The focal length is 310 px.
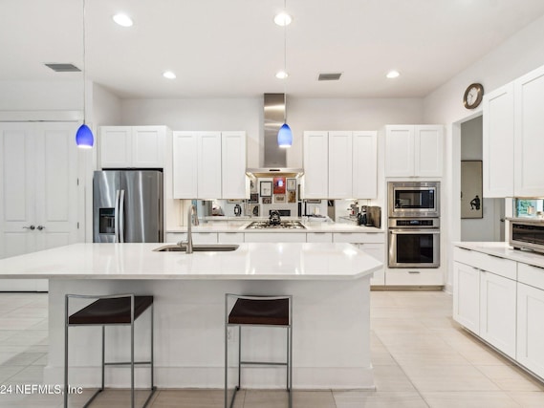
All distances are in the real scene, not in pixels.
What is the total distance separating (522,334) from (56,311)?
3336mm

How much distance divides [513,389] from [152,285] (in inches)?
104

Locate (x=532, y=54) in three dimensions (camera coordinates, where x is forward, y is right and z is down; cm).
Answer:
(278, 244, -140)

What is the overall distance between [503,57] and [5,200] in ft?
21.1

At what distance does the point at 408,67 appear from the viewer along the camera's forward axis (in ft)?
12.3

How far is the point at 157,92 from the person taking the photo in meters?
4.70

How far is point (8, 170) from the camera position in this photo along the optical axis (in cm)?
438

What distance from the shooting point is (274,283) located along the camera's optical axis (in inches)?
84.2

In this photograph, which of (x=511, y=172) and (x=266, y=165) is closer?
(x=511, y=172)

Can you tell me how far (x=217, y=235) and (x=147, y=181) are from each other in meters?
1.19

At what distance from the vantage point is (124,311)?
1.89 meters

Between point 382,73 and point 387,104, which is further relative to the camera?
point 387,104

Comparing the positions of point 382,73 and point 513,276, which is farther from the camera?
point 382,73

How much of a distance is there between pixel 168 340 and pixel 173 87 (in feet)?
11.8

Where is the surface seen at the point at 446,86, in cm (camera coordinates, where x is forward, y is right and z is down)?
(421, 246, -165)

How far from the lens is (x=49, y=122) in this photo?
14.3 ft

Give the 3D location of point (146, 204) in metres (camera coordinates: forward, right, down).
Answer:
(4.20, -1.69, 0.01)

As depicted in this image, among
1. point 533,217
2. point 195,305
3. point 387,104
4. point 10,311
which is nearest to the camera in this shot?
point 195,305

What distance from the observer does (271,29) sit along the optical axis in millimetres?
2926

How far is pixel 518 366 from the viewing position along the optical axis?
2351 millimetres

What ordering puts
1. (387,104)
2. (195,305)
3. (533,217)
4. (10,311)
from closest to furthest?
(195,305)
(533,217)
(10,311)
(387,104)

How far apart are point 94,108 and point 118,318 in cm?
353

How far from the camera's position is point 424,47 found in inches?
128
